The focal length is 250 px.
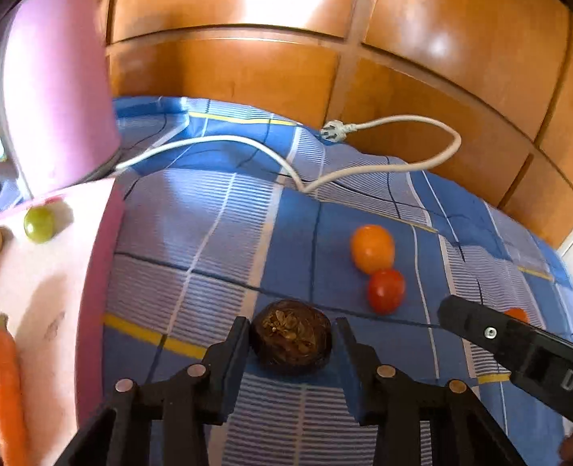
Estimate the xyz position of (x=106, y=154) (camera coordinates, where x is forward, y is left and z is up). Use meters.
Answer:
(0.201, 0.189, 0.088)

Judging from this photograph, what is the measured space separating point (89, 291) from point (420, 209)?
31.3 centimetres

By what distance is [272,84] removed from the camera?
29.8cm

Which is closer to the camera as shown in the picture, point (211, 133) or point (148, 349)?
point (148, 349)

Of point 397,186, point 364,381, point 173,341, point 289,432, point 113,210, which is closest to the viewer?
point 364,381

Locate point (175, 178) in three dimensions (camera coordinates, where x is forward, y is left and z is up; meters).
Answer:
(0.207, 0.101, 0.052)

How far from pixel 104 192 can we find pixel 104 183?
15 millimetres

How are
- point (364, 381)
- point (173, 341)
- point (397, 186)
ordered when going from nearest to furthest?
point (364, 381)
point (173, 341)
point (397, 186)

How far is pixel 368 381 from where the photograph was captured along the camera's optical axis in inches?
2.65

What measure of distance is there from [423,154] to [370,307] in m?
0.297

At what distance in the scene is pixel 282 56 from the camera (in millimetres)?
270

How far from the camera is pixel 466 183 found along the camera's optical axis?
1.142ft

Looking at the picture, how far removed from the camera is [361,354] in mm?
83

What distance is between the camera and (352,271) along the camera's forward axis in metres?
0.175

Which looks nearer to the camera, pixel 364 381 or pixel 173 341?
pixel 364 381

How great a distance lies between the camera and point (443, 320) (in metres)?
0.103

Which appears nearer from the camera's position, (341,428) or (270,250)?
(341,428)

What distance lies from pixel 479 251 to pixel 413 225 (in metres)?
0.104

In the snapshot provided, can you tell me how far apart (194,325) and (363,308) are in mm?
107

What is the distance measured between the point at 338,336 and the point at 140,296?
114 mm

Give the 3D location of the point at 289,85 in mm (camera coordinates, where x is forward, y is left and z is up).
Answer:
(298, -3, 205)

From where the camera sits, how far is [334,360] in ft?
0.401

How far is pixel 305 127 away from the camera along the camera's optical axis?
322 millimetres
